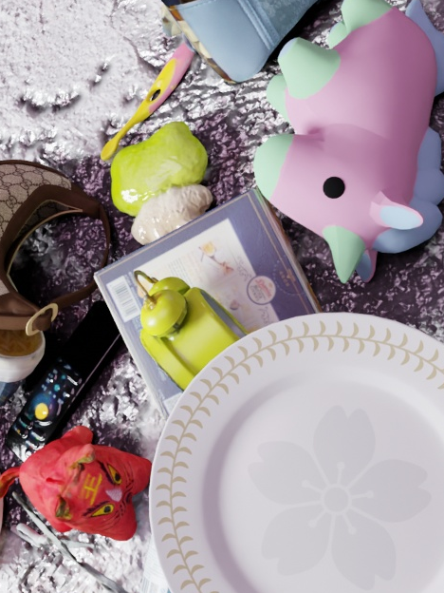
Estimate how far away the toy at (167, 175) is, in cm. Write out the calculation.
Edges: (114, 206), (207, 153)
True size ≈ 9.0 cm
Size in pixels = √((207 − 114)² + (206 − 153)²) = 107 px
Focal length ≈ 870 px
Distance = focal length × true size ÷ size in pixels = 870 × 9.0 ÷ 107 = 73.2 cm
